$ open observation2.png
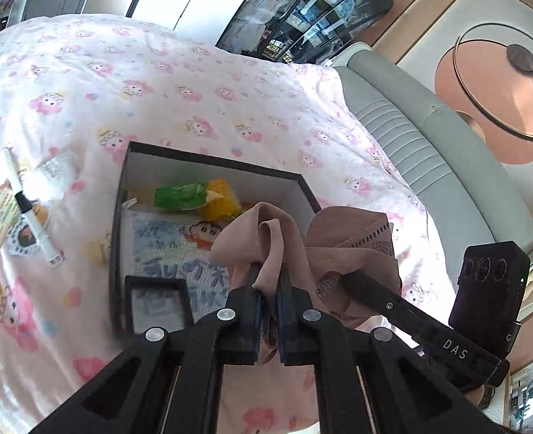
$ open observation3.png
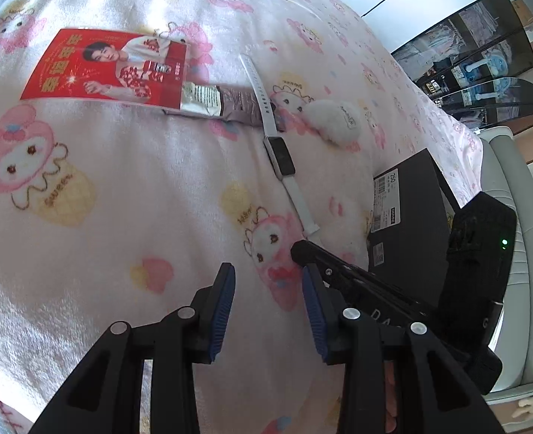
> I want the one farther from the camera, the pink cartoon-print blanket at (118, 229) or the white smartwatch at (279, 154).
the white smartwatch
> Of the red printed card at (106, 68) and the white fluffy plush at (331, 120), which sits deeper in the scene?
the white fluffy plush
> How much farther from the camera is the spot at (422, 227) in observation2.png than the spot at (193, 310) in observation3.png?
46.6 cm
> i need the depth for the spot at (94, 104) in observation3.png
11.3 cm
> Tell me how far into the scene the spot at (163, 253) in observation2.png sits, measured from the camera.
25.8 cm
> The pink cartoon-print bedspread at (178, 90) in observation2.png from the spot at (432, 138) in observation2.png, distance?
103.5 cm
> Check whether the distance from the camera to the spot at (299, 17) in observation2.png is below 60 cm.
no
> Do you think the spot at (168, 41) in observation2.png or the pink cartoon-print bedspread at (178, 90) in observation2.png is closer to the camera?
the pink cartoon-print bedspread at (178, 90) in observation2.png
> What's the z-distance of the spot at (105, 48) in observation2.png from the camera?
44.7 cm
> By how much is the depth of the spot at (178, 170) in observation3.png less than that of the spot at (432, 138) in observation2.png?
65.0 cm
